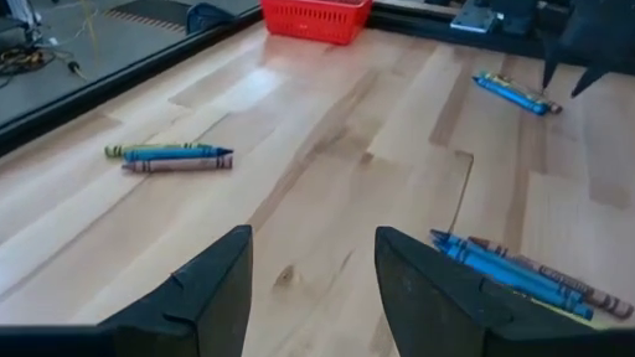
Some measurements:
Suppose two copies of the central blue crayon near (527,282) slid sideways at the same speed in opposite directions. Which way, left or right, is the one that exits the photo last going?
Left.
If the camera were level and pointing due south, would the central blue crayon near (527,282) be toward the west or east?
West.
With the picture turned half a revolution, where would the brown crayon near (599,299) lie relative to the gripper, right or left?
Left.
